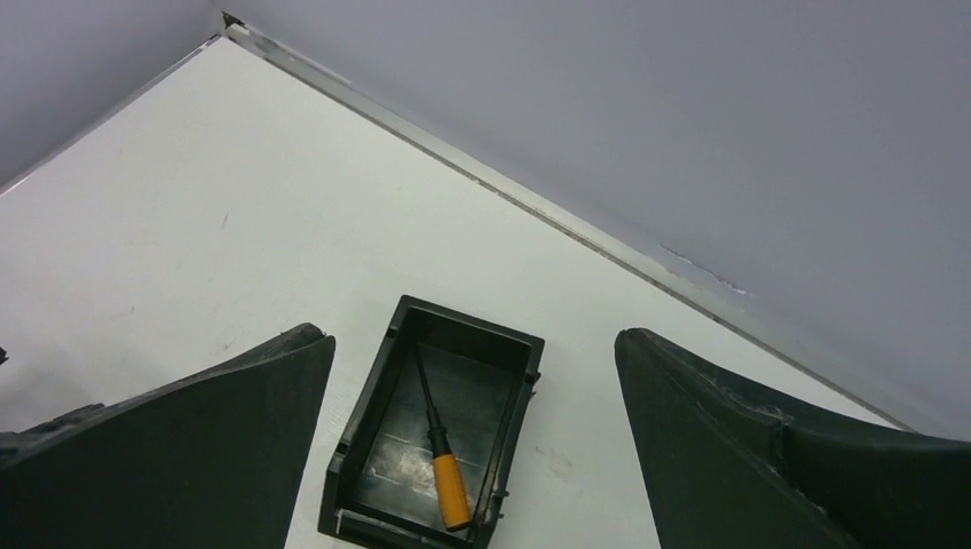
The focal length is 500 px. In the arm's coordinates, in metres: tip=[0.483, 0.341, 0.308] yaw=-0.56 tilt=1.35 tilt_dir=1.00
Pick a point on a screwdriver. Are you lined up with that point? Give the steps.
Screwdriver: at (450, 486)
Going straight down, the gripper lands at: (446, 457)
Offset right in the picture ~ 0.004 m
Offset up in the picture ~ -0.022 m
Picture right, in the arm's axes = (cos(yaw), sin(yaw)) = (cos(-0.56), sin(-0.56)) = (0.847, -0.531)
Picture up, in the arm's axes = (-sin(yaw), cos(yaw)) = (0.531, 0.847)
Move = offset right * picture right + offset up * picture up = 0.004 * (0.847, -0.531) + (-0.022) * (0.531, 0.847) = (-0.008, -0.021) m
Target = tip + move = (0.483, 0.341) + (-0.008, -0.021) = (0.475, 0.320) m
Length of the move = sqrt((-0.008)**2 + (-0.021)**2) = 0.022 m
Lined up (within 0.02 m)? 0.022 >= 0.02, so no
